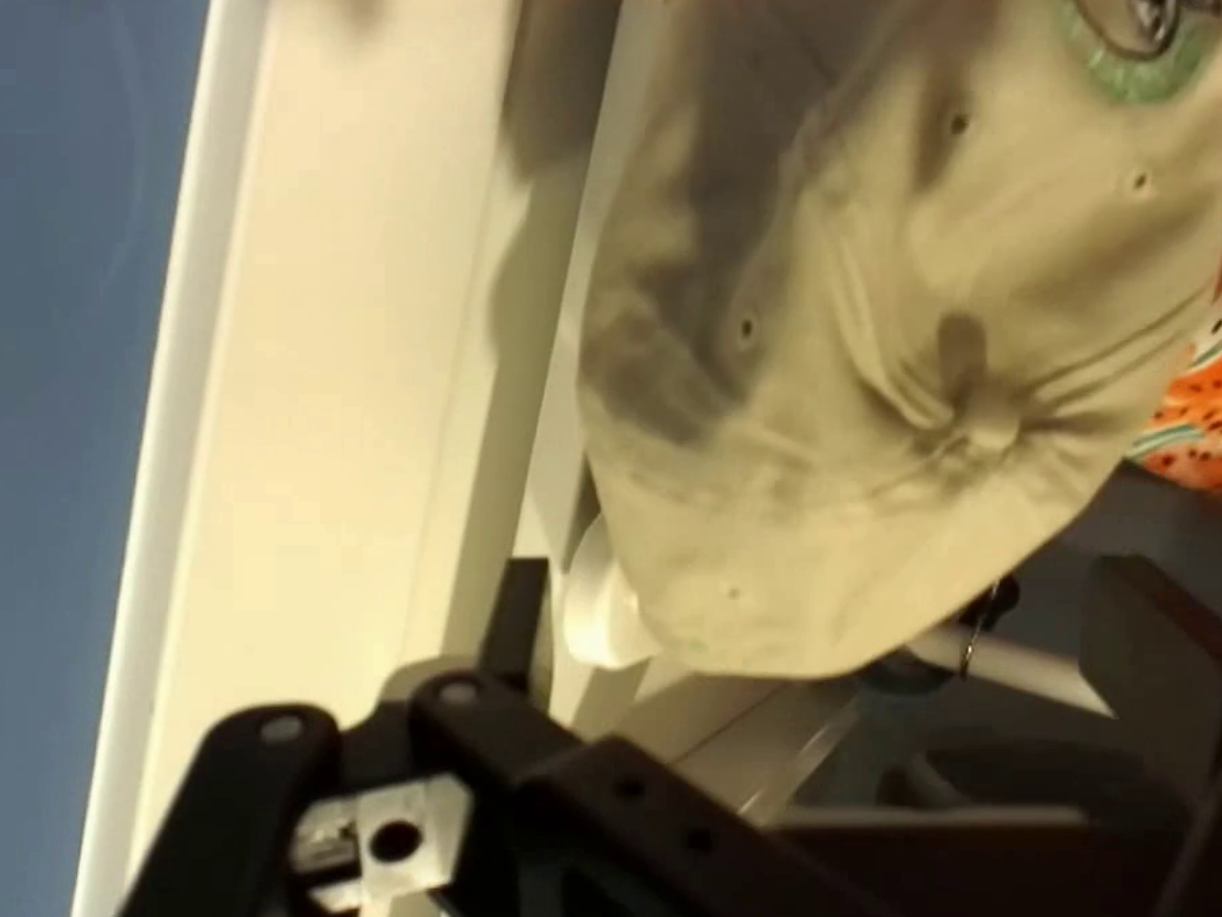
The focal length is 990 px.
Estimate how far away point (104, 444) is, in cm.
20.6
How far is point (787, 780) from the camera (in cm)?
48.4
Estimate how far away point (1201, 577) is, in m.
0.544
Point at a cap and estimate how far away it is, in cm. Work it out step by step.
Position in the image: (915, 235)
Edges: (583, 329), (1188, 329)
Apparent span = 1188 − 583 = 605 px
True span ≈ 13.7 cm
Distance = focal length × true span ÷ apparent span = 990 × 13.7 ÷ 605 = 22.4 cm
